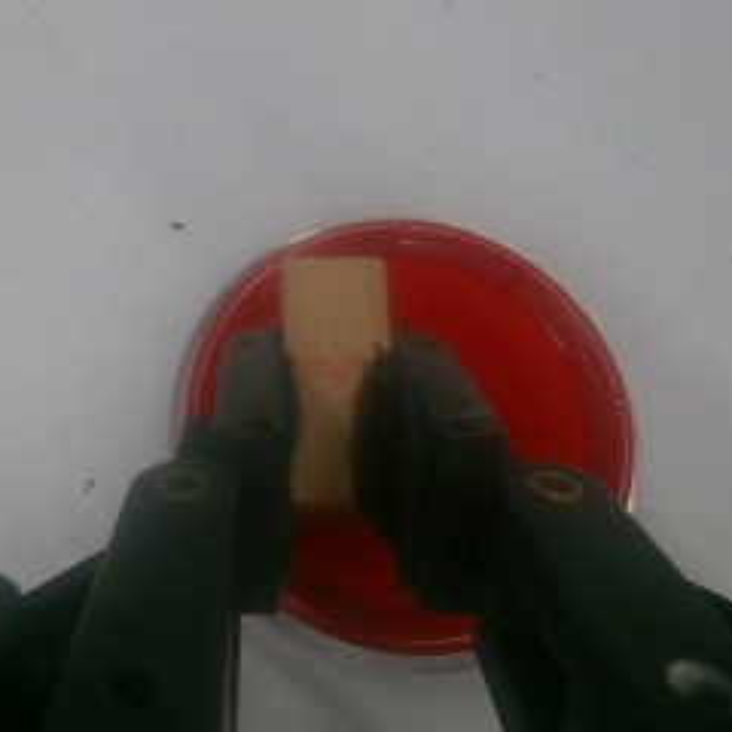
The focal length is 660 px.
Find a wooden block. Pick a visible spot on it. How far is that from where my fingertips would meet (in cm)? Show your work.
Where the fingertips would meet: at (328, 416), depth ≈ 11.2 cm
Wooden block: at (333, 285), depth ≈ 9.8 cm
Forward = object depth - fingertip depth = 9.8 - 11.2 = -1.4 cm
Right of the fingertips ≈ 0.0 cm
Down from the fingertips ≈ -2.0 cm
Distance = √(forward² + right² + down²) = √((-1.4)² + 0.0² + (-2.0)²) = 2.4 cm
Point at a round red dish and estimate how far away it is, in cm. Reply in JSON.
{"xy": [474, 297], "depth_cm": 12.2}
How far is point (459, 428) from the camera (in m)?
0.075
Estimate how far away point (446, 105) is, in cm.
15.2
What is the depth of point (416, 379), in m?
0.085
